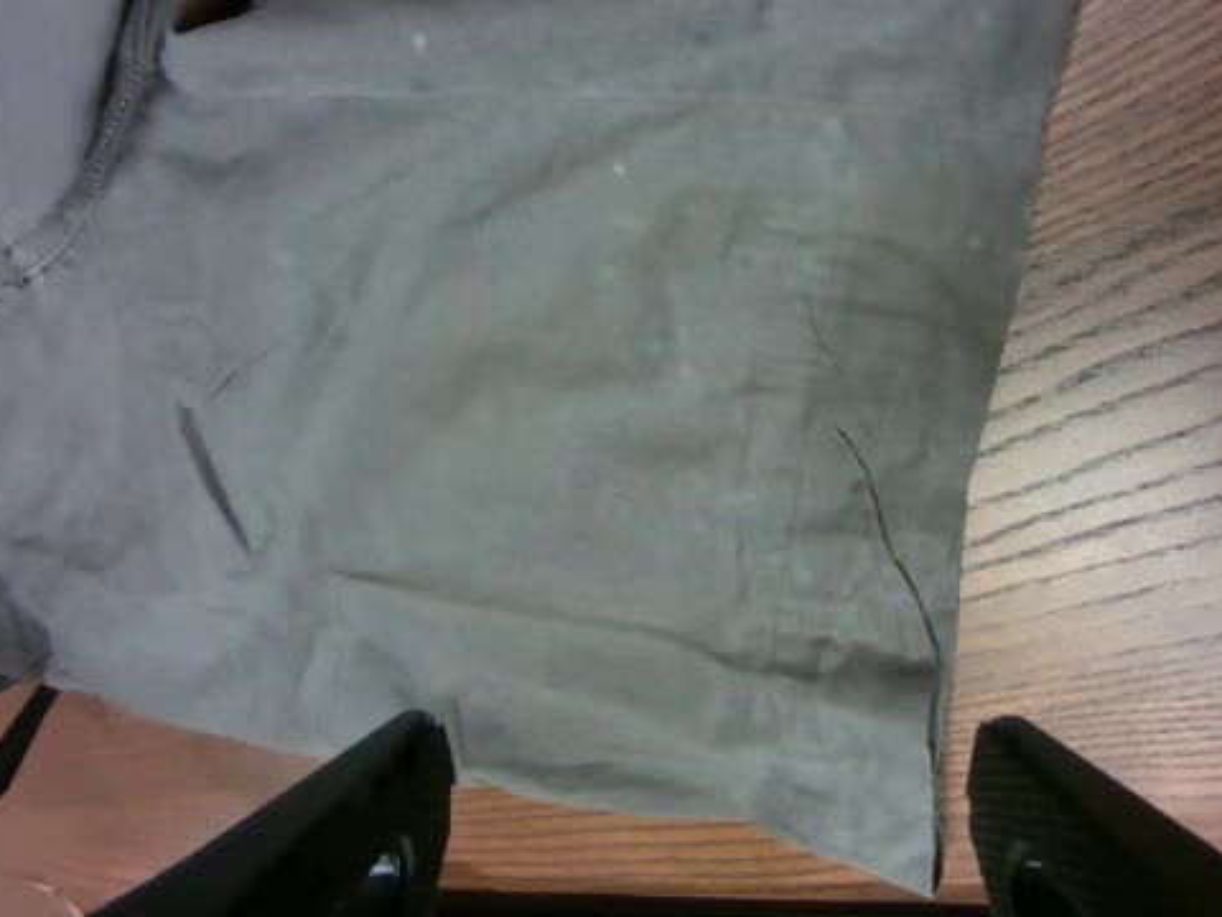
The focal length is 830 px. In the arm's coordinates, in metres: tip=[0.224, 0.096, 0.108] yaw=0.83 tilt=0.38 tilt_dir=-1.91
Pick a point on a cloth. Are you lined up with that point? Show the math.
Cloth: at (446, 403)
Spot straight below the gripper: (889, 342)
Offset right in the image ≈ -0.129 m
Offset up in the image ≈ -0.042 m
Image right, in the arm's axes = (cos(yaw), sin(yaw)) = (cos(0.83), sin(0.83)) = (0.675, 0.738)
Image up, in the arm's axes = (-sin(yaw), cos(yaw)) = (-0.738, 0.675)
Move = offset right × image right + offset up × image up = -0.129 × (0.675, 0.738) + (-0.042) × (-0.738, 0.675) = (-0.056, -0.124) m
Target = tip + move = (0.224, 0.096) + (-0.056, -0.124) = (0.168, -0.028) m
Length of the move = √((-0.056)² + (-0.124)²) = 0.136 m
Lined up (within 0.02 m)? 0.136 ≥ 0.02, so no
